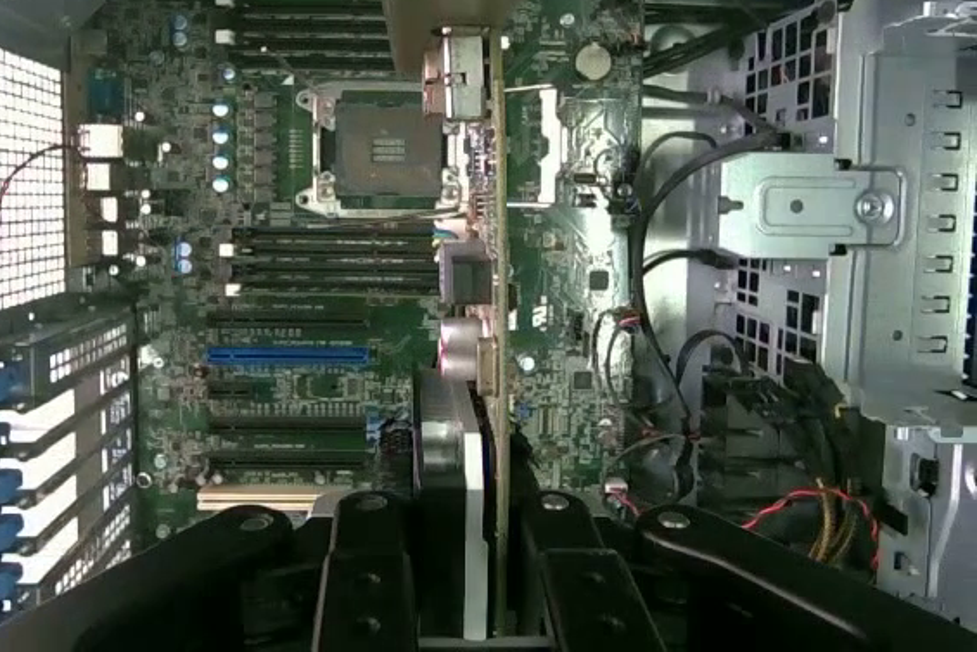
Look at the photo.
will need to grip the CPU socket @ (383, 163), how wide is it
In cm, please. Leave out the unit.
7.5
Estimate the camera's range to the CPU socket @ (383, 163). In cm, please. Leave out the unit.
38.0
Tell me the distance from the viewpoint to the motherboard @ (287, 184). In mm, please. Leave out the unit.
381
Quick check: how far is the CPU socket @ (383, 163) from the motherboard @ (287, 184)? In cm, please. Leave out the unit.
5.4
